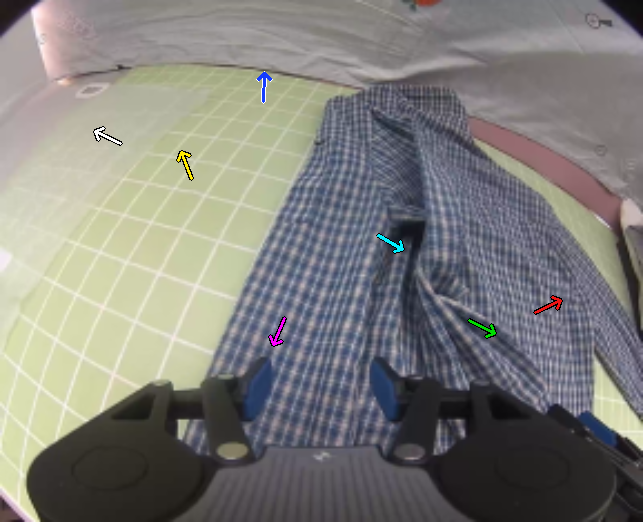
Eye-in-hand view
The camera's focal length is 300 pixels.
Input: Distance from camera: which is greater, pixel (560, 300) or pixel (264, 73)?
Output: pixel (264, 73)
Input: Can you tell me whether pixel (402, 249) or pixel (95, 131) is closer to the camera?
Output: pixel (402, 249)
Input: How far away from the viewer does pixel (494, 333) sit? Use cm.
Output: 23.1 centimetres
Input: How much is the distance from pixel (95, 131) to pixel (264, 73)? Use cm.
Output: 29.0 centimetres
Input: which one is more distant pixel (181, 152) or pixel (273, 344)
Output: pixel (181, 152)
